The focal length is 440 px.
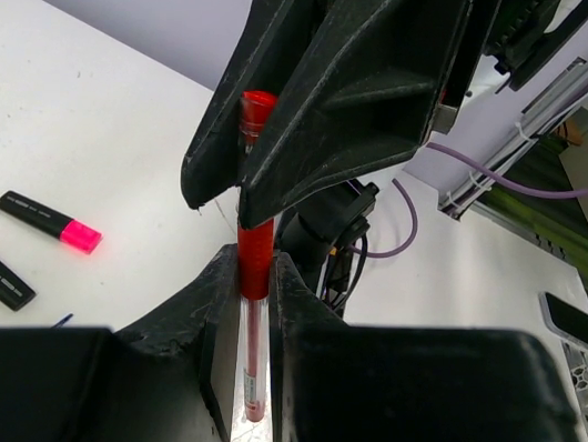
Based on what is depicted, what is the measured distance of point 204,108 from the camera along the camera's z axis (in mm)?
672

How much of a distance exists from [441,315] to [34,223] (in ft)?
1.705

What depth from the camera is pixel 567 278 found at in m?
0.830

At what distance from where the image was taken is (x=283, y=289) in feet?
0.340

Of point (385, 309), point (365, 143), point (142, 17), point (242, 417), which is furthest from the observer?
point (142, 17)

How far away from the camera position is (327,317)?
88mm

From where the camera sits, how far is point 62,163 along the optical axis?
0.494 m

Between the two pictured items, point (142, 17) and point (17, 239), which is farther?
point (142, 17)

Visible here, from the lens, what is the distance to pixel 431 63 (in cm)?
13.2

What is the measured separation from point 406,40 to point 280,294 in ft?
0.283

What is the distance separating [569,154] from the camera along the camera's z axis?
3.326 meters

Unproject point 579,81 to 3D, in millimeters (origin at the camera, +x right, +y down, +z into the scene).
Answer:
(391, -191, 606)

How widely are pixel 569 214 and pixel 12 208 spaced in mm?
3274

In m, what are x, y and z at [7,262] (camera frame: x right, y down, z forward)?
(-0.273, 0.040, 0.399)

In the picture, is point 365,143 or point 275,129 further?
point 365,143

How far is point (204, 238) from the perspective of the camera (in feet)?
1.708

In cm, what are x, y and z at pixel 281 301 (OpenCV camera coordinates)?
(-0.3, 1.8, 9.6)

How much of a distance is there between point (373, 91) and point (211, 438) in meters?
0.095

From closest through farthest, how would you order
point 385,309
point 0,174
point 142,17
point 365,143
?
1. point 365,143
2. point 0,174
3. point 385,309
4. point 142,17

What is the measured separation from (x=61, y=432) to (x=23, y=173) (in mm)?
518

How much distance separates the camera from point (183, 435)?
0.067 meters

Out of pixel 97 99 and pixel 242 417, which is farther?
pixel 97 99
